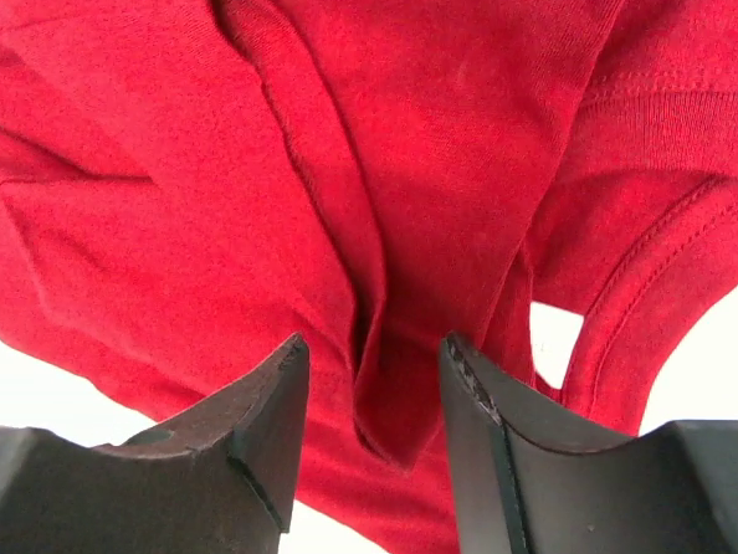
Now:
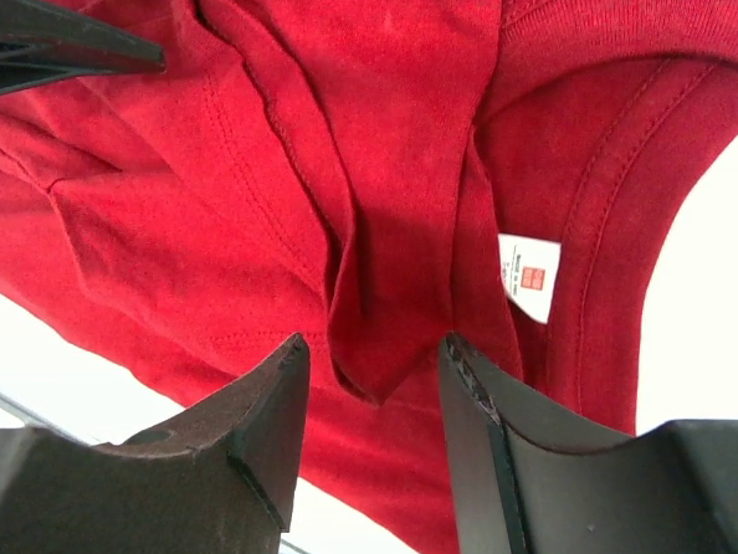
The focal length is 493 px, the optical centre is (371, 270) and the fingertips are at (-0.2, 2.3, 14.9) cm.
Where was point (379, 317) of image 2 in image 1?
[402, 378]
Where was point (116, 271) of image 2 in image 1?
[86, 293]
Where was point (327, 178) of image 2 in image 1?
[356, 231]
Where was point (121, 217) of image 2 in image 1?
[90, 232]
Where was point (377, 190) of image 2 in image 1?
[415, 259]
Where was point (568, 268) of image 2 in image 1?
[587, 343]
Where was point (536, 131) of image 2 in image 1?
[581, 214]
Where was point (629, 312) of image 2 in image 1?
[638, 390]
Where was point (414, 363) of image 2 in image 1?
[436, 421]
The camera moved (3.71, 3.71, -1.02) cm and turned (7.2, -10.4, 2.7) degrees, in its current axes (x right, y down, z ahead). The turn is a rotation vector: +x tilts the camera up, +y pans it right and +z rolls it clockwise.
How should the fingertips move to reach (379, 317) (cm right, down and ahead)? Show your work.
Match in image 1: (402, 378)
Lens distortion: small
Without the rotation = (402, 378) rotated by (-7.2, 10.4, -2.7) degrees = (504, 446)
Parallax in y = 446 - 317 = 129 px
Pixels from centre = 446 - 270 = 176 px
Depth = (focal length × move down - pixels from centre × move ahead) / parallax = (493 × 3.71 - 176 × (-1.02)) / 129 = (1829.03 - (-179.52)) / 129 = 2008.55 / 129 = 15.6 cm
Right of the camera = (x - centre x) × depth / focal length = (379 - 371) × 15.6 / 493 = 0.3 cm
Down from the camera = (y - centre y) × depth / focal length = (317 - 270) × 15.6 / 493 = 1.5 cm
Offset = (right, down, depth) - fingertips = (0.3, 1.5, 15.6) - (-0.2, 2.3, 14.9) = (0.5, -0.8, 0.7) cm
Between the fingers? maybe
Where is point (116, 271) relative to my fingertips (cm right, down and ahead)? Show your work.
Match in image 1: (86, 293)
Lens distortion: small
Without the rotation = (86, 293) rotated by (-7.2, 10.4, -2.7) degrees = (195, 362)
Parallax in y = 362 - 271 = 91 px
Pixels from centre = 362 - 270 = 92 px
Depth = (focal length × move down - pixels from centre × move ahead) / parallax = (493 × 3.71 - 92 × (-1.02)) / 91 = (1829.03 - (-93.84)) / 91 = 1922.87 / 91 = 21.1 cm
Right of the camera = (x - centre x) × depth / focal length = (116 - 371) × 21.1 / 493 = -10.9 cm
Down from the camera = (y - centre y) × depth / focal length = (271 - 270) × 21.1 / 493 = 0.0 cm
Offset = (right, down, depth) - fingertips = (-10.9, 0.0, 21.1) - (-0.2, 2.3, 14.9) = (-10.7, -2.3, 6.2) cm
Between the fingers? no
